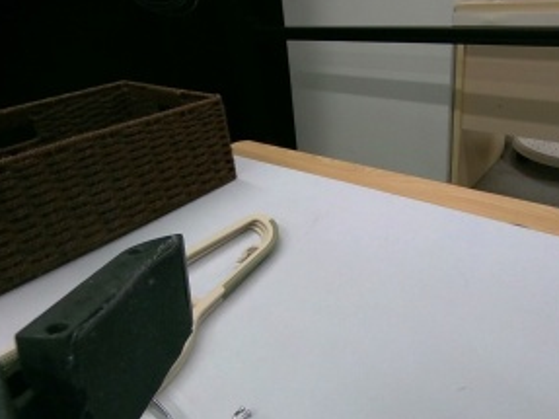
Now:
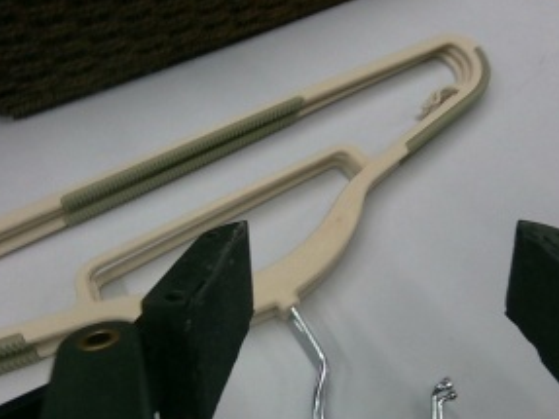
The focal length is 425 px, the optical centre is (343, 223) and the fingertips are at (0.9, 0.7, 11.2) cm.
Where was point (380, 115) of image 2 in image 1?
[210, 272]
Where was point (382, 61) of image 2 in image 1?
[211, 237]
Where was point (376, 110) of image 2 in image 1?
[208, 268]
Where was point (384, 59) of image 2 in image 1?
[212, 236]
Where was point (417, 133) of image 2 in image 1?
[231, 277]
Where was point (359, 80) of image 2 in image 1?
[198, 252]
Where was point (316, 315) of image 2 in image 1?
[168, 400]
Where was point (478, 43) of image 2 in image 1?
[271, 217]
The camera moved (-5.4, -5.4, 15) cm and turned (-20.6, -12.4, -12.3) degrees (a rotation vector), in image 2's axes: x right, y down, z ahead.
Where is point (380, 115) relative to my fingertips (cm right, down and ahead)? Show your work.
Same point in image 1: (210, 272)
Lens distortion: small
With the camera's turn undone = (210, 272) rotated by (20.6, 12.4, 12.3) degrees = (313, 99)
Shift in x = 313 − 380 = -67 px
Pixels from centre = 313 − 343 = -30 px
Depth = (focal length × move right − pixels from centre × move ahead) ÷ shift = (425 × (-5.4) − (-30) × 15) ÷ (-67) = (-2295 − (-450)) ÷ (-67) = -1845 ÷ (-67) = 27.5 cm
Right of the camera = (x − centre x) × depth ÷ focal length = (380 − 343) × 27.5 ÷ 425 = 2.4 cm
Down from the camera = (y − centre y) × depth ÷ focal length = (115 − 223) × 27.5 ÷ 425 = -7.0 cm
From the fingertips = (right, down, depth) − fingertips = (2.4, -7.0, 27.5) − (0.9, 0.7, 11.2) = (1.5, -7.7, 16.3) cm
If I closed now, would that point be between the fingertips? no
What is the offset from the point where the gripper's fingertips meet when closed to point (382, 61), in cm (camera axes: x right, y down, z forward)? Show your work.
Same point in image 1: (211, 237)
Lens distortion: small
With the camera's turn undone = (211, 237) rotated by (20.6, 12.4, 12.3) degrees = (319, 63)
Shift in x = 319 − 382 = -63 px
Pixels from centre = 319 − 343 = -24 px
Depth = (focal length × move right − pixels from centre × move ahead) ÷ shift = (425 × (-5.4) − (-24) × 15) ÷ (-63) = (-2295 − (-360)) ÷ (-63) = -1935 ÷ (-63) = 30.7 cm
Right of the camera = (x − centre x) × depth ÷ focal length = (382 − 343) × 30.7 ÷ 425 = 2.8 cm
Down from the camera = (y − centre y) × depth ÷ focal length = (61 − 223) × 30.7 ÷ 425 = -11.7 cm
From the fingertips = (right, down, depth) − fingertips = (2.8, -11.7, 30.7) − (0.9, 0.7, 11.2) = (1.9, -12.4, 19.5) cm
If I closed now, would that point be between the fingertips? no
